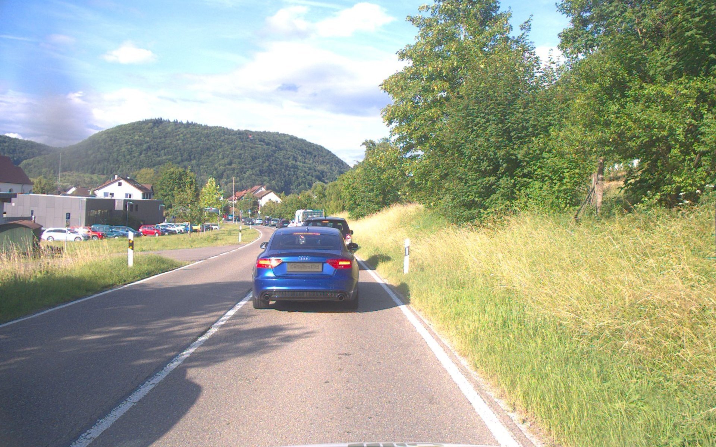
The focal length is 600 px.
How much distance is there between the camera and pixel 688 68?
41.3ft

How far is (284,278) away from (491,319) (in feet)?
11.2

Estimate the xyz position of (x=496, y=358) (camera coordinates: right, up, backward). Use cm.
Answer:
(142, -141, -642)

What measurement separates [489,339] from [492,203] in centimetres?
1720

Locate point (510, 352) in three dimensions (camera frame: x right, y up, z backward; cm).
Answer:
(159, -137, -653)

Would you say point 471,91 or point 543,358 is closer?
point 543,358

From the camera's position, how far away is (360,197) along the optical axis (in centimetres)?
6502

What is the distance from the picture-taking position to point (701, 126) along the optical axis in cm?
1187

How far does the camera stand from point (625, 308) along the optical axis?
7.23 metres

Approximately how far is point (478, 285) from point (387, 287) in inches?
135

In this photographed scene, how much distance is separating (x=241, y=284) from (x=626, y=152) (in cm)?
1029

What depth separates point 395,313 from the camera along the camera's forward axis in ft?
32.9

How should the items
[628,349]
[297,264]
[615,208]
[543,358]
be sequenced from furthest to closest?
1. [615,208]
2. [297,264]
3. [628,349]
4. [543,358]

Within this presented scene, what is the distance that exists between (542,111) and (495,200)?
3.74 metres

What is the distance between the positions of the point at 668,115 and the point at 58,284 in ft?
41.9

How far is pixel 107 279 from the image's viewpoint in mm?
13629

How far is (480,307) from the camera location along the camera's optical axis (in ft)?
29.3

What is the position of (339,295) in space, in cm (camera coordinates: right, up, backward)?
(-38, -114, -958)

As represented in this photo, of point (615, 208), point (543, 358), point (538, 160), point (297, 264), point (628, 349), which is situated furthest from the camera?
point (538, 160)

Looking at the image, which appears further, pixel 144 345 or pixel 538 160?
pixel 538 160

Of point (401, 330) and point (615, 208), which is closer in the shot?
point (401, 330)

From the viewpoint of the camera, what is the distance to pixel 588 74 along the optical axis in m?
12.4

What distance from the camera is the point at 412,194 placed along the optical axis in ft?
106
